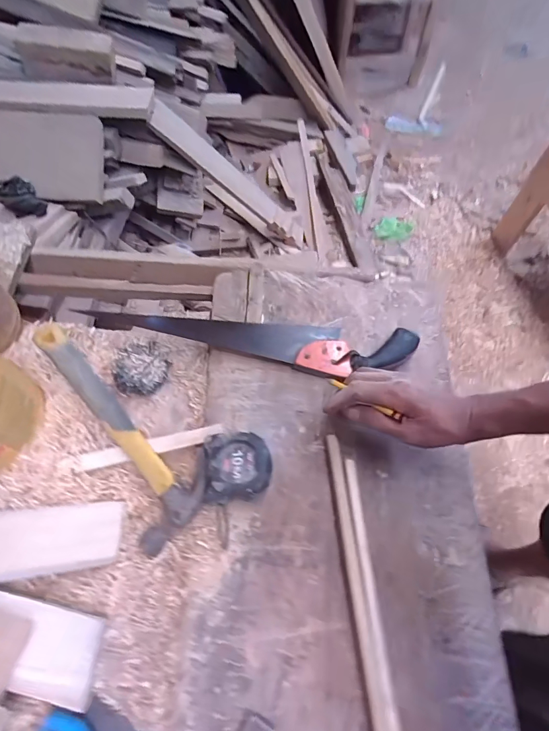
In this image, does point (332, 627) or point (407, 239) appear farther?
point (407, 239)

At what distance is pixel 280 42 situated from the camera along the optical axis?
1.400 m

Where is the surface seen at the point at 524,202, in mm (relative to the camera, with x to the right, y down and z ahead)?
(996, -651, 1533)

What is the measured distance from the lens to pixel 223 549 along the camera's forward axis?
44.8 cm

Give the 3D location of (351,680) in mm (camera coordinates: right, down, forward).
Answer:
(80, 332, 402)

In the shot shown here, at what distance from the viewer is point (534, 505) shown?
1.191 meters

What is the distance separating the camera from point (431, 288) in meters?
1.472

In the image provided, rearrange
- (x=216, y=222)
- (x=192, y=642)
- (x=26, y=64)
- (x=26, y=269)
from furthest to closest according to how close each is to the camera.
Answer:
1. (x=216, y=222)
2. (x=26, y=64)
3. (x=26, y=269)
4. (x=192, y=642)

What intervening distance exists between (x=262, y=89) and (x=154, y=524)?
6.029 feet

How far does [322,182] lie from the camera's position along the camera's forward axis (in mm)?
1575

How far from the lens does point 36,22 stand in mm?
909

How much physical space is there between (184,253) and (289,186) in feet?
1.958

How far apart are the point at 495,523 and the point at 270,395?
1.037m

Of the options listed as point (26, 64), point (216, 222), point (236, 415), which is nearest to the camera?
point (236, 415)

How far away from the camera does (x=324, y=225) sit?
4.899 ft

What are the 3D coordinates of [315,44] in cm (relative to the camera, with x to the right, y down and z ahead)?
(15.6, -123.8, 145.4)

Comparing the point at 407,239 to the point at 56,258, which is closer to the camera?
the point at 56,258

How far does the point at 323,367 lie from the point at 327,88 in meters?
1.649

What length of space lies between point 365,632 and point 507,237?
1.765 meters

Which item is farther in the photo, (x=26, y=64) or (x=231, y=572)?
(x=26, y=64)

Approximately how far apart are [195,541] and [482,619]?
336 mm

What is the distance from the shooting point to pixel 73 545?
0.423 meters

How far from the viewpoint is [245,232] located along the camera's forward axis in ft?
4.654
